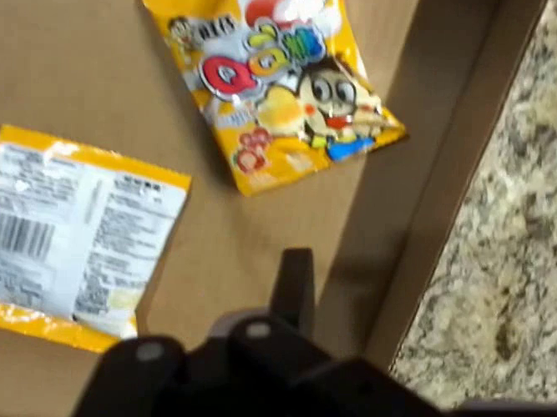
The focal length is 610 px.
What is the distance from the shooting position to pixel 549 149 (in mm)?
304

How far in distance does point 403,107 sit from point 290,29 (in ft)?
0.22

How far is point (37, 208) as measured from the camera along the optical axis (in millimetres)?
313

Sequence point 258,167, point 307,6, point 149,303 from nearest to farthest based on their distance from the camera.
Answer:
1. point 307,6
2. point 258,167
3. point 149,303

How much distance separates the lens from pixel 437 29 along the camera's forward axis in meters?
0.28

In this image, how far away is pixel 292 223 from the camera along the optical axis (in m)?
0.33

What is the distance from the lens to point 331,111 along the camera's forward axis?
0.30 meters

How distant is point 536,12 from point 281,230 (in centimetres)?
16.8

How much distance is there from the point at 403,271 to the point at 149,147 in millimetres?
146

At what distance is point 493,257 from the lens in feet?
1.10

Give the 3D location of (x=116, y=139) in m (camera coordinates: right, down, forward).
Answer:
(-0.078, -0.034, 0.317)

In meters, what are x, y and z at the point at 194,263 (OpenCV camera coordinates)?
(-0.045, 0.030, 0.346)

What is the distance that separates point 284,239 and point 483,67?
5.42 inches

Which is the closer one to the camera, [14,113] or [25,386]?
[14,113]

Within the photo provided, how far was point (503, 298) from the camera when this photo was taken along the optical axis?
0.35 meters

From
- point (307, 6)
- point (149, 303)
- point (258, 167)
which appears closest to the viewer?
point (307, 6)

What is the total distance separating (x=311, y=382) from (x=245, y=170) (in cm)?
22.7

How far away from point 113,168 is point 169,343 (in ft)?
0.69

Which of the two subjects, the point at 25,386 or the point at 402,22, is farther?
the point at 25,386

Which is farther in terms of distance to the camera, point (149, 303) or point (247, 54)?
point (149, 303)

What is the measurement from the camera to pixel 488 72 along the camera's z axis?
270mm

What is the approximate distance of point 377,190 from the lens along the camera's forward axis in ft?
1.05

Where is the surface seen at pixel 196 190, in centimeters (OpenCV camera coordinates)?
(-4.1, -0.9, 32.6)
